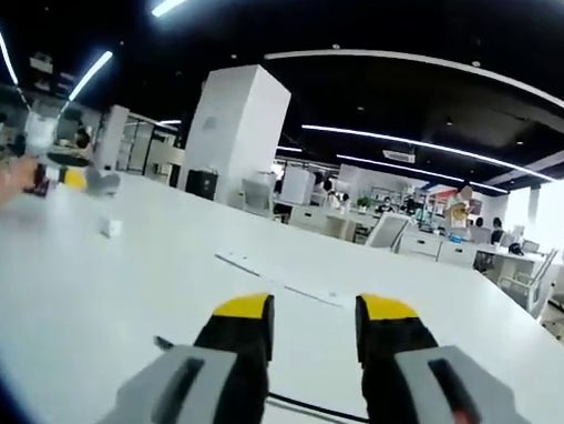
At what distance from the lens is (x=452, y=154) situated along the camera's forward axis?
391.6cm

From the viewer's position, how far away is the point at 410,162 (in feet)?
14.331

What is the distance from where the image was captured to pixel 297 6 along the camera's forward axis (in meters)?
1.743

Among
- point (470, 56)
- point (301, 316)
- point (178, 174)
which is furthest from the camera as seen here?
point (178, 174)

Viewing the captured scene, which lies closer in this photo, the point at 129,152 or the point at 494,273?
the point at 494,273

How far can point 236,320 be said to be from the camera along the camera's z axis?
0.282 ft

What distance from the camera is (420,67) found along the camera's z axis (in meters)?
2.074

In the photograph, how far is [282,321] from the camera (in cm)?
29.5

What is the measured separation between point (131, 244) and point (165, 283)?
0.165 m

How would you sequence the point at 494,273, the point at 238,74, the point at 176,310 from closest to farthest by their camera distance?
the point at 176,310
the point at 494,273
the point at 238,74

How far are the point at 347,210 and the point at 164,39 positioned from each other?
3788 millimetres

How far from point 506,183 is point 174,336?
6.750 meters

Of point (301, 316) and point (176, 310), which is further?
point (301, 316)

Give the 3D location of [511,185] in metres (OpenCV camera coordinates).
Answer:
(5.633, -0.534, 3.683)

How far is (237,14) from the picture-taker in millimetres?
2007

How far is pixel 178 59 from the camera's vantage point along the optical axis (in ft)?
10.268

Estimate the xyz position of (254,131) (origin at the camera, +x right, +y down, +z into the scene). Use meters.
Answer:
(-0.419, -1.146, 3.227)

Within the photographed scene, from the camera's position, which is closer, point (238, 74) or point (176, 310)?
point (176, 310)

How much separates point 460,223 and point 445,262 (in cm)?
135.9

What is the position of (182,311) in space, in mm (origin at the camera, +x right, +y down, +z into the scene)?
(-129, 125, 258)

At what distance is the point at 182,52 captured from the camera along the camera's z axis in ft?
9.569

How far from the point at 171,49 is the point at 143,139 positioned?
4.009 meters

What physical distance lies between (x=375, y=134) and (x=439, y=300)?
15.152 feet
